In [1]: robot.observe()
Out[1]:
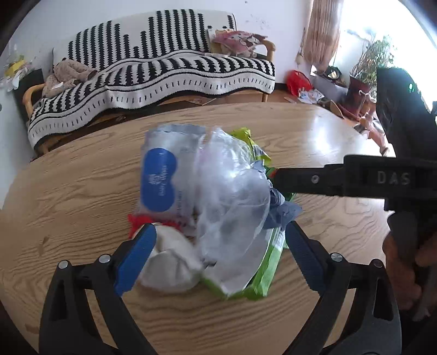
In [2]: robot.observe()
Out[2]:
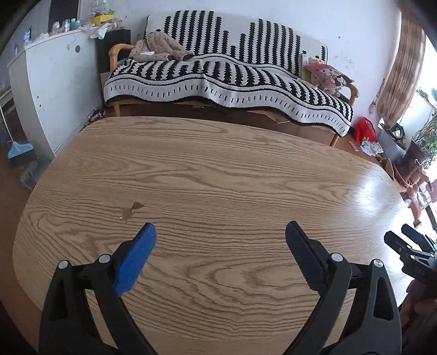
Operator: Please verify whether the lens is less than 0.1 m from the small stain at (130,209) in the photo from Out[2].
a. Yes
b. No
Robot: b. No
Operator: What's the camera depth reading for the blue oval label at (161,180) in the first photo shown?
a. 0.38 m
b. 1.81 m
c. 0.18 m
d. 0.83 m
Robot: c. 0.18 m
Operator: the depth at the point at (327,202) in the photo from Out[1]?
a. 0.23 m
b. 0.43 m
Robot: a. 0.23 m
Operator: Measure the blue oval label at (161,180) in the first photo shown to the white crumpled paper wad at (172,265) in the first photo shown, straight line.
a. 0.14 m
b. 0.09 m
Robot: b. 0.09 m
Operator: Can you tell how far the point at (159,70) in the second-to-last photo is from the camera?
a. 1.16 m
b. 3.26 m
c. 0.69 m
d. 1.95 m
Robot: c. 0.69 m
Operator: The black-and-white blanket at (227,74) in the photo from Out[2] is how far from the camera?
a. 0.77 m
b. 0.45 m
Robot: a. 0.77 m
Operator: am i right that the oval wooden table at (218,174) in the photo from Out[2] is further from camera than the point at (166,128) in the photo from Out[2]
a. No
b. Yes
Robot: a. No
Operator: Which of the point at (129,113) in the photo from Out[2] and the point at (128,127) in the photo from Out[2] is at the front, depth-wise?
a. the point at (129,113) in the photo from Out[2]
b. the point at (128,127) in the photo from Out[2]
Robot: b. the point at (128,127) in the photo from Out[2]
